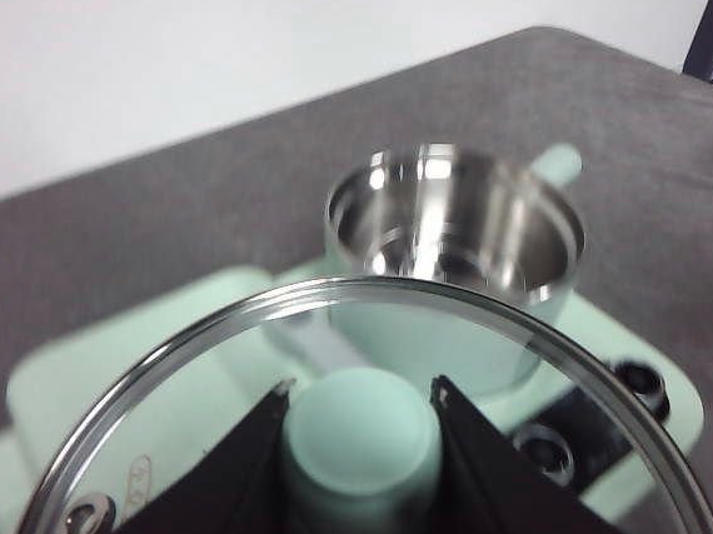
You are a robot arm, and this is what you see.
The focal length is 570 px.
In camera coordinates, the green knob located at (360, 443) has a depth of 0.10 metres.
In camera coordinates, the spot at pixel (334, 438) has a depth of 0.10 metres.
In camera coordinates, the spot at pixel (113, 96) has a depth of 0.59 metres.
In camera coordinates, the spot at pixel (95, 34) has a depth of 0.55 metres.
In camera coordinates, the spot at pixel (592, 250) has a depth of 0.54 metres.
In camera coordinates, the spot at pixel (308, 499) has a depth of 0.10 metres.
